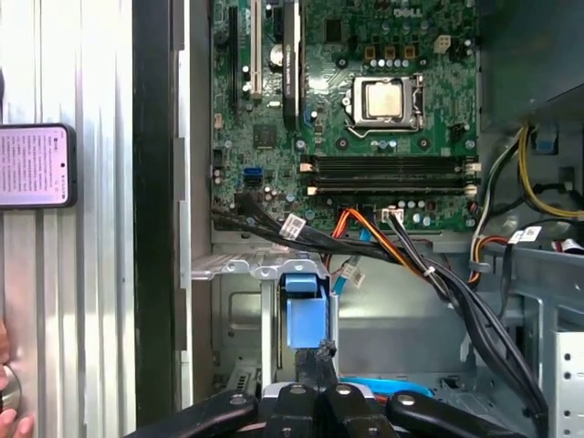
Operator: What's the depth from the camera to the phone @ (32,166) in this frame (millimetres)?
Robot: 338
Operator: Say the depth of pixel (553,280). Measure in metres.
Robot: 0.237
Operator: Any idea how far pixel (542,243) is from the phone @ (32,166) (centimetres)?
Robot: 43.6
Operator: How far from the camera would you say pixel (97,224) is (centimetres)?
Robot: 35.1
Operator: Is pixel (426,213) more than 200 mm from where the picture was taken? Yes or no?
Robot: Yes.
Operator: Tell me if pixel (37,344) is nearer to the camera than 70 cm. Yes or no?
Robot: Yes.
